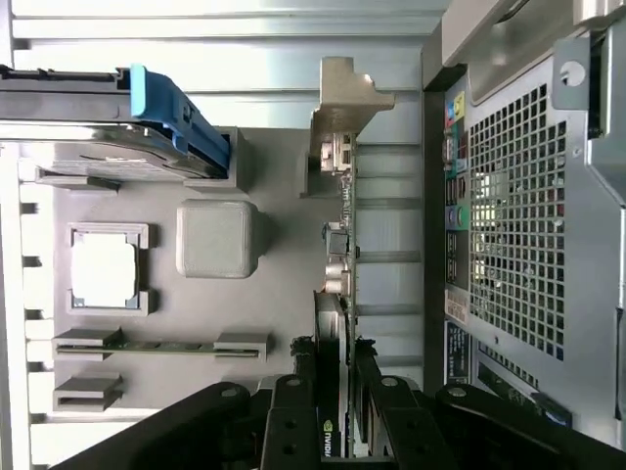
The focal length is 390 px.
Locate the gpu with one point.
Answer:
(337, 255)

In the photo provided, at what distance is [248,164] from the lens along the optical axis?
270 mm

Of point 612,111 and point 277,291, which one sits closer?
point 612,111

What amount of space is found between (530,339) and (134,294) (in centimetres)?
23.9

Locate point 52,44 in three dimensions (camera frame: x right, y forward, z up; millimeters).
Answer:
(-192, 282, 144)

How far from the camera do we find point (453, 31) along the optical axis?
0.690 ft

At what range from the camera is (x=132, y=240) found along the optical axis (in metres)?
0.265

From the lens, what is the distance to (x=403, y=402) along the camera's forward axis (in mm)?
96

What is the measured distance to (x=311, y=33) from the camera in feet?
0.916

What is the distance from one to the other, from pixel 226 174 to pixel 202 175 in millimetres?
16

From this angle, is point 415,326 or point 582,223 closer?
point 582,223

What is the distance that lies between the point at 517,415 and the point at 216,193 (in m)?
0.226

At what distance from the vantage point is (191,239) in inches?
5.49

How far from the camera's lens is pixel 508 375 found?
0.196 meters

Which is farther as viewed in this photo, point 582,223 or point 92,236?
point 92,236

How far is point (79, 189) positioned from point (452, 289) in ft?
0.870

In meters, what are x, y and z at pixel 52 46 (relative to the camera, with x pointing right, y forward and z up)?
(-0.192, 0.282, 0.143)

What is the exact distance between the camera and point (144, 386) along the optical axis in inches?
11.04
